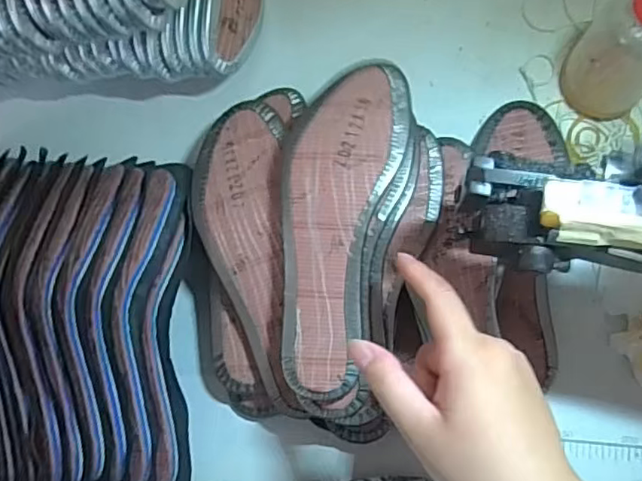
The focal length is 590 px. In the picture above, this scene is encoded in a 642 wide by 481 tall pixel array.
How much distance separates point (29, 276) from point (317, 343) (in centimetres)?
19.3

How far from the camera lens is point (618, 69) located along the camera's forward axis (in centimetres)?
39.5

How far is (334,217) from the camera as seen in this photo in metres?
0.375

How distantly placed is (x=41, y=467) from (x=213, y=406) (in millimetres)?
113

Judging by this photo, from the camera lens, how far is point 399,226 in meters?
0.390

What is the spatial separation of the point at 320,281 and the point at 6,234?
8.21 inches

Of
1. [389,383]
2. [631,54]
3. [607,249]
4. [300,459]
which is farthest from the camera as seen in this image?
[300,459]

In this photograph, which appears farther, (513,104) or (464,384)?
(513,104)

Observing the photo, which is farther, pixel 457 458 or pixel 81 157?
pixel 81 157

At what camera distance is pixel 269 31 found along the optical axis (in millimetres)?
476

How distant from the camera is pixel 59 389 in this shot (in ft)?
1.355

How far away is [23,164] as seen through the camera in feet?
1.467

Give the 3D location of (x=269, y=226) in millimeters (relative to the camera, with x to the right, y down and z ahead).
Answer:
(-32, -8, 405)

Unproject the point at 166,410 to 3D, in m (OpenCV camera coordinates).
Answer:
(-0.102, 0.118, 0.411)

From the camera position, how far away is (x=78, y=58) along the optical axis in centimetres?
43.2

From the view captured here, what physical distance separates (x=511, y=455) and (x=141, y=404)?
25.7 cm

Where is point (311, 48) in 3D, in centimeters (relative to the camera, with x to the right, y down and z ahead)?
(-0.4, -14.9, 47.3)

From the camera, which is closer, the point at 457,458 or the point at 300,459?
the point at 457,458

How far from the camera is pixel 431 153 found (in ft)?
1.349

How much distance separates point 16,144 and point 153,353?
18.5 centimetres

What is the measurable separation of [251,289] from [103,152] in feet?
0.522

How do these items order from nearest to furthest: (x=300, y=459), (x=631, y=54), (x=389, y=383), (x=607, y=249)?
(x=607, y=249), (x=389, y=383), (x=631, y=54), (x=300, y=459)

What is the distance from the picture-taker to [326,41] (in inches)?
18.68
